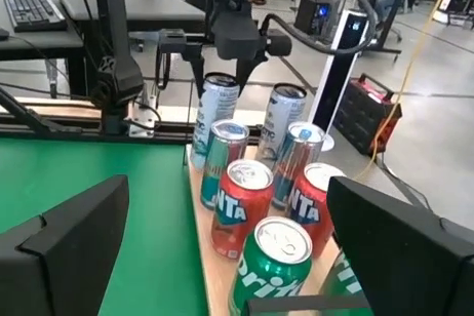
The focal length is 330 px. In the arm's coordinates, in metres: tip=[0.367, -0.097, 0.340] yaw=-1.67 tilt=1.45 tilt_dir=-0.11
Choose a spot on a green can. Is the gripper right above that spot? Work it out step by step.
Green can: at (342, 284)
Where the gripper would land: below the image
Gap right in the image: about 0.162 m
Gap up in the image: about 0.138 m
Image right, in the arm's axes = (cos(yaw), sin(yaw)) = (cos(-1.67), sin(-1.67)) = (-0.099, -0.995)
Image up, in the arm's axes = (-sin(yaw), cos(yaw)) = (0.995, -0.099)
Move = gap right * image right + gap up * image up = 0.162 * (-0.099, -0.995) + 0.138 * (0.995, -0.099) = (0.121, -0.175) m
Target = tip + move = (0.367, -0.097) + (0.121, -0.175) = (0.488, -0.272) m
Distance to move = sqrt(0.121^2 + (-0.175)^2) = 0.213 m
Lined up (within 0.02 m)? 0.213 >= 0.02, so no
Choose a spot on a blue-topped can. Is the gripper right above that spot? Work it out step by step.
Blue-topped can: at (230, 132)
Where the gripper would land: below the image
Gap right in the image: about 0.049 m
Gap up in the image: about 0.309 m
Image right, in the arm's axes = (cos(yaw), sin(yaw)) = (cos(-1.67), sin(-1.67)) = (-0.099, -0.995)
Image up, in the arm's axes = (-sin(yaw), cos(yaw)) = (0.995, -0.099)
Move = gap right * image right + gap up * image up = 0.049 * (-0.099, -0.995) + 0.309 * (0.995, -0.099) = (0.303, -0.079) m
Target = tip + move = (0.367, -0.097) + (0.303, -0.079) = (0.670, -0.176) m
Distance to move = sqrt(0.303^2 + (-0.079)^2) = 0.313 m
Lined up (within 0.02 m)? 0.313 >= 0.02, so no
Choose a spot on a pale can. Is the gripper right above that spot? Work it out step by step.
Pale can: at (219, 100)
Where the gripper would land: below the image
Gap right in the image: about 0.033 m
Gap up in the image: about 0.373 m
Image right, in the arm's axes = (cos(yaw), sin(yaw)) = (cos(-1.67), sin(-1.67)) = (-0.099, -0.995)
Image up, in the arm's axes = (-sin(yaw), cos(yaw)) = (0.995, -0.099)
Move = gap right * image right + gap up * image up = 0.033 * (-0.099, -0.995) + 0.373 * (0.995, -0.099) = (0.368, -0.070) m
Target = tip + move = (0.367, -0.097) + (0.368, -0.070) = (0.735, -0.167) m
Distance to move = sqrt(0.368^2 + (-0.070)^2) = 0.375 m
Lined up (within 0.02 m)? 0.375 >= 0.02, so no
